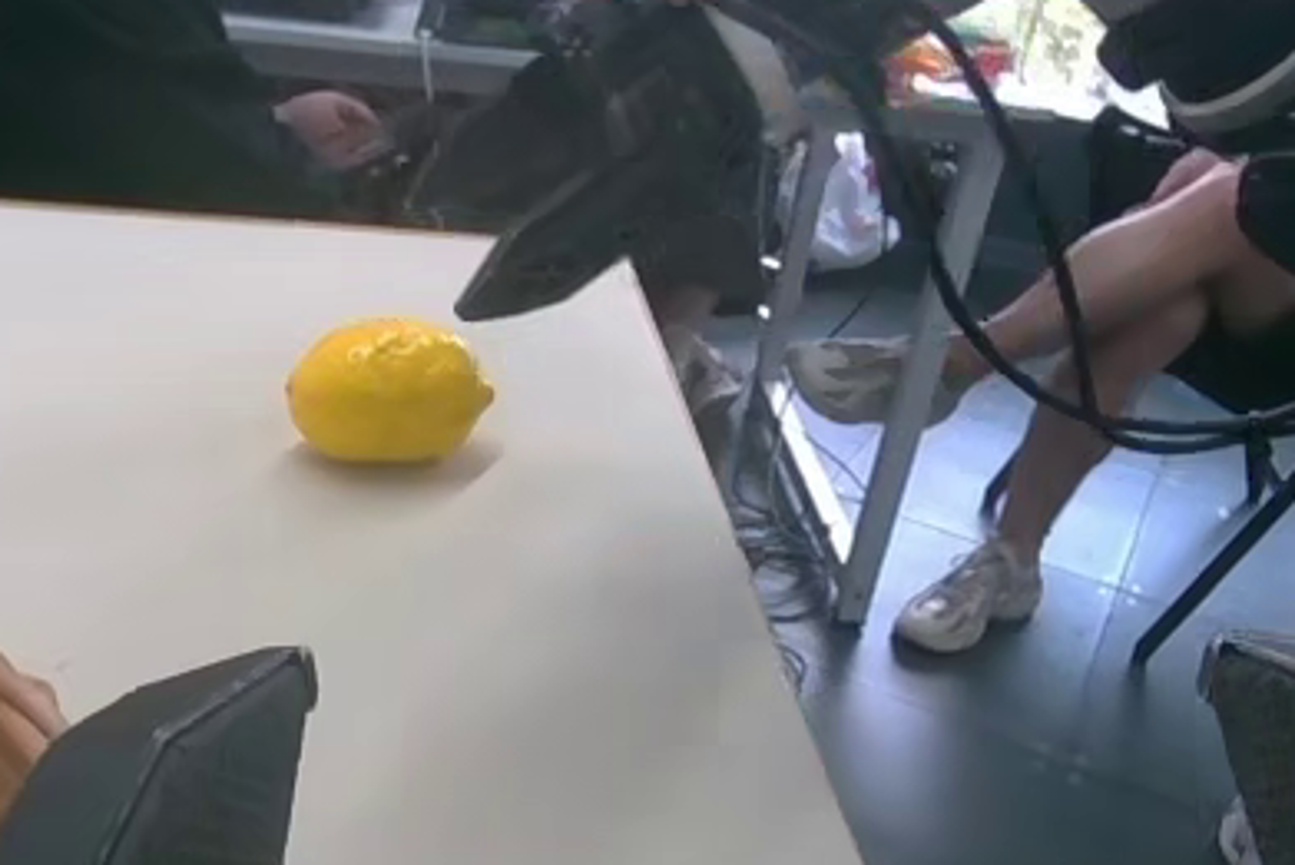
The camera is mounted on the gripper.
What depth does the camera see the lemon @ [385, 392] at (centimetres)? Approx. 46.7 cm.
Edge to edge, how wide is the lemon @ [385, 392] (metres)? Approx. 0.074 m.
